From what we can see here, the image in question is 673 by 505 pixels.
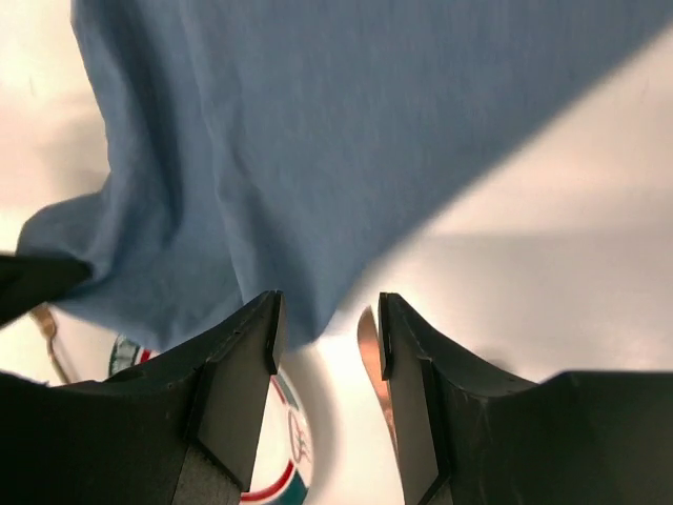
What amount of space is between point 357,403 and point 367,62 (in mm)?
219

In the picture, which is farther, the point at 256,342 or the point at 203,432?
the point at 256,342

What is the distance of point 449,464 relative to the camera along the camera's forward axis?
62mm

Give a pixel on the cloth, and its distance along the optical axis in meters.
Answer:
(315, 137), 0.252 meters

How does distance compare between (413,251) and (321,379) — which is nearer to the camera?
(413,251)

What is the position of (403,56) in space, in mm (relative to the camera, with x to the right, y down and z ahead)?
(31, -105, 223)

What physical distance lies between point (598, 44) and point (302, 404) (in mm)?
283

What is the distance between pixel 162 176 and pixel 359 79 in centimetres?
15.4

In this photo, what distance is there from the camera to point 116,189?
276 millimetres

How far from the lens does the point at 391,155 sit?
0.237 meters

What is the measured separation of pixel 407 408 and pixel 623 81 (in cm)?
19.1

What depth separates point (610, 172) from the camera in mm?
201

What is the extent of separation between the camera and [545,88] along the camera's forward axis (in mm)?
201

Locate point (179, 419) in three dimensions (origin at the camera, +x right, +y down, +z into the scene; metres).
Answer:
(-0.027, 0.027, 0.065)

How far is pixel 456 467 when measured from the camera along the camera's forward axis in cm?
6.1

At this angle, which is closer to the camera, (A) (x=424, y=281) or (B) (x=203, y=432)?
(B) (x=203, y=432)

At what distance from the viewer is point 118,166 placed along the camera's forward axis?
0.275m

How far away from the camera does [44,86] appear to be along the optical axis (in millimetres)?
339
